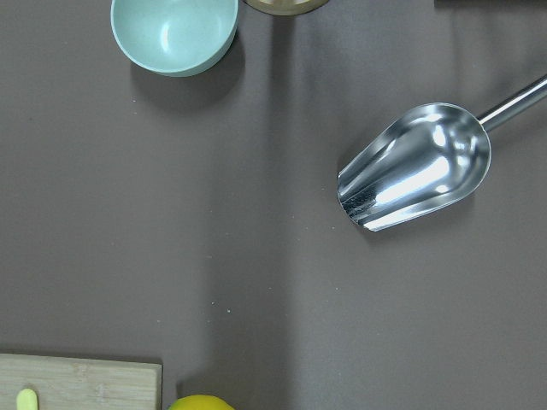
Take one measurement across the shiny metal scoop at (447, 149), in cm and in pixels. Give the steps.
Actual size ≈ 9.5 cm
Opposite edges: (429, 104), (466, 195)
Size in the image = √((466 − 429)² + (195 − 104)²) = 98 px
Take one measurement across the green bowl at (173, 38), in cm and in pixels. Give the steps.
Actual size ≈ 12.2 cm
Opposite edges: (115, 38), (232, 38)
Size in the image = 232 − 115 = 117 px
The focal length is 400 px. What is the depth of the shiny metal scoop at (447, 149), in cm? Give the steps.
Distance = focal length × actual size ÷ size in the image = 400 × 9.5 ÷ 98 = 38.8 cm
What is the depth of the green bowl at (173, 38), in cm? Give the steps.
Distance = focal length × actual size ÷ size in the image = 400 × 12.2 ÷ 117 = 41.7 cm
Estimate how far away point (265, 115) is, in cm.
43.9
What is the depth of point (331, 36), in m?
0.437
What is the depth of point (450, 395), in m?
0.392
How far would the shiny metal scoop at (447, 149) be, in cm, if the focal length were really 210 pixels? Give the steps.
Distance = focal length × actual size ÷ size in the image = 210 × 9.5 ÷ 98 = 20.4 cm
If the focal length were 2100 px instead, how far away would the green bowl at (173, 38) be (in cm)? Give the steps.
Distance = focal length × actual size ÷ size in the image = 2100 × 12.2 ÷ 117 = 219.0 cm
